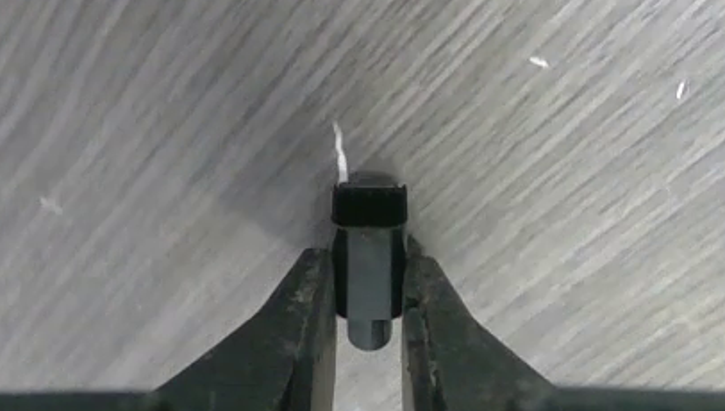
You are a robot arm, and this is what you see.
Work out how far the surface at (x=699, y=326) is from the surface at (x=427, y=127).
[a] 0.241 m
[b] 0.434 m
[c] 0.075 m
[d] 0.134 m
[c]

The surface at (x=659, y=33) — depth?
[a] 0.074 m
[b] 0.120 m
[b]

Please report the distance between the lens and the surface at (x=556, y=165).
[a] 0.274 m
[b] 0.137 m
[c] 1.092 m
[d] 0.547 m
[b]

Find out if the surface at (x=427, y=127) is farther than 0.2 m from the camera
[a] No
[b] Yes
[a]

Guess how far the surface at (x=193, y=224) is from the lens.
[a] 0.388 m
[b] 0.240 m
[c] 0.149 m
[c]

